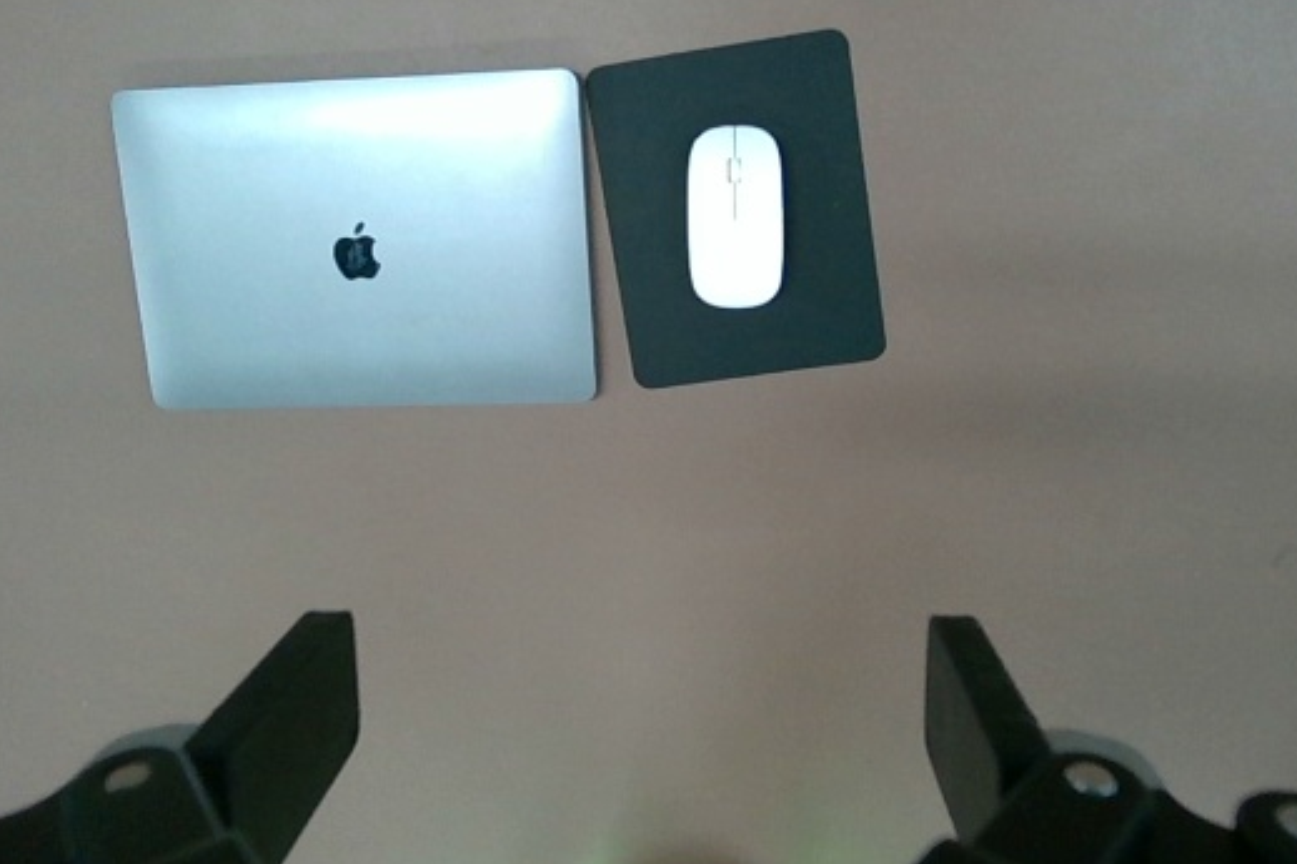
(1) I'd like to know the width of the laptop seen at (351, 239).
Solution: 8.3 inches.
(2) What's the real length of the laptop seen at (351, 239), longest dimension?
Solution: 12.0 inches.
(3) Would the mouse seen at (734, 161) go between two walls 5 inches apart? (yes/no)
Solution: Yes.
(4) Find the distance between the laptop seen at (351, 239) and the mouse seen at (734, 161).
Solution: 9.9 inches.
